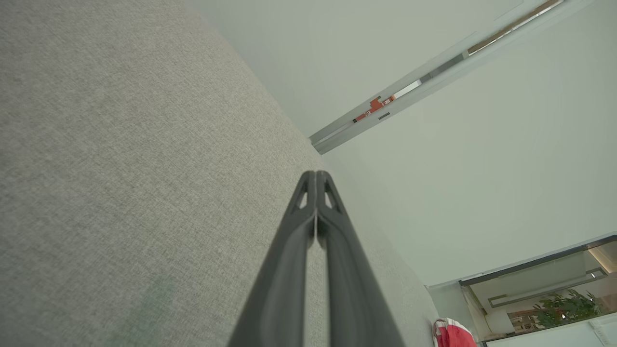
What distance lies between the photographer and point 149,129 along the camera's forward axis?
18.2cm

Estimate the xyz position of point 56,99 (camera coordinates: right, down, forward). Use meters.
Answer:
(-0.158, -0.041, 0.140)

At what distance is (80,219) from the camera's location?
126 millimetres

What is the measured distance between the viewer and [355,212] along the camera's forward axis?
0.47 metres

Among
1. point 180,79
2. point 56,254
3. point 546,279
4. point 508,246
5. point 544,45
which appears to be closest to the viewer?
point 56,254

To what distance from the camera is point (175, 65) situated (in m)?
0.24

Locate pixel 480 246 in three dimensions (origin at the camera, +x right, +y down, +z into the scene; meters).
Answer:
(0.723, 0.341, 0.964)

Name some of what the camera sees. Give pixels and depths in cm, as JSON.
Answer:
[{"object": "garment", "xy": [453, 333], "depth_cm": 46.8}]

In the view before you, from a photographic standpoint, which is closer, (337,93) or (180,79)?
(180,79)

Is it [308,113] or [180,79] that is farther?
[308,113]

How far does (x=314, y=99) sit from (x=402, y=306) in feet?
1.86

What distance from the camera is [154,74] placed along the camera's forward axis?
0.695 feet

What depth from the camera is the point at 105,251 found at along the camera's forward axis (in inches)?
5.06

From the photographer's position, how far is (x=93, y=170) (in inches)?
5.53

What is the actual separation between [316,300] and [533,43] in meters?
0.79

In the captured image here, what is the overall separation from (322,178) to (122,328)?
0.14m

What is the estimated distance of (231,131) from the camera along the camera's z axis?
0.26m

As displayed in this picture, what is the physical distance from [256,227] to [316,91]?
56.2 centimetres
